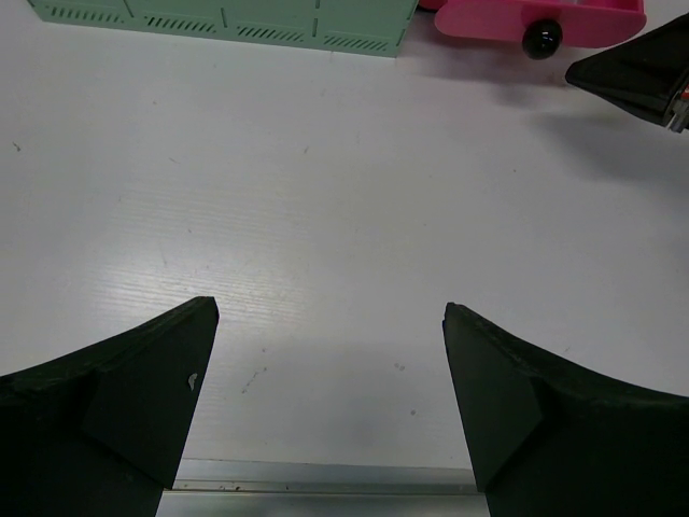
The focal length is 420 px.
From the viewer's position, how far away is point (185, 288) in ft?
1.159

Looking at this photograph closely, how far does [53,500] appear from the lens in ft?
0.238

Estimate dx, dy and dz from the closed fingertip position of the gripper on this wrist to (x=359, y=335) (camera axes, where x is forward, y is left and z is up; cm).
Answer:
(21.9, -1.9, -4.7)

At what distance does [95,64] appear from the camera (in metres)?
0.371

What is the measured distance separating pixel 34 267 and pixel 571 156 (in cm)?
50.3

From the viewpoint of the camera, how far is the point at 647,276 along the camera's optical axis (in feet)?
1.378

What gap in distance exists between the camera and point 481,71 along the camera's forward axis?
429 millimetres

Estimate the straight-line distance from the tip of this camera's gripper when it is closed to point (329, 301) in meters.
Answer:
0.221

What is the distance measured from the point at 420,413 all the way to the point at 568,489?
0.311 m

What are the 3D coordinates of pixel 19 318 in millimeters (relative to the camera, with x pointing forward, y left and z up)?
(331, 257, -44)

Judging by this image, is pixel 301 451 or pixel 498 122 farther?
pixel 498 122

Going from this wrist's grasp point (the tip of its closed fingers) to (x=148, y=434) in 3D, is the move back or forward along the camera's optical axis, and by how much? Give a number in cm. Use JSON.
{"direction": "back", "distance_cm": 4.8}

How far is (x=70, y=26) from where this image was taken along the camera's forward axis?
0.373 metres

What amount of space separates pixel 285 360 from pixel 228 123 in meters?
0.217

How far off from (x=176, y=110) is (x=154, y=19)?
0.079 m

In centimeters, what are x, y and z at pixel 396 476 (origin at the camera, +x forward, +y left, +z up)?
(35.5, -4.4, -18.1)

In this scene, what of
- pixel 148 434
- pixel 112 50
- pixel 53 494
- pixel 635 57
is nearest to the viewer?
pixel 53 494

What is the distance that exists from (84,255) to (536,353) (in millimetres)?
360

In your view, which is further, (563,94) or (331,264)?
(563,94)

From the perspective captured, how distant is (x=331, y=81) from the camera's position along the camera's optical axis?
403 millimetres

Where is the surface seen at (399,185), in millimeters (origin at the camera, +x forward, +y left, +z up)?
(396, -52, 72)

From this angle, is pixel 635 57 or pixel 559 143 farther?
pixel 559 143

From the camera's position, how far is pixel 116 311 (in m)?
0.342

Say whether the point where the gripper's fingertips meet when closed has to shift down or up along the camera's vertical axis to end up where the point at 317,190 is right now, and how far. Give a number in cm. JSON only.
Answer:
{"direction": "up", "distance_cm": 8.2}

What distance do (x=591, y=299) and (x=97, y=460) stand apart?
1.425 ft

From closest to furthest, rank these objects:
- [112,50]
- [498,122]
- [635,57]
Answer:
[635,57] → [112,50] → [498,122]

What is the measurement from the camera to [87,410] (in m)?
0.078
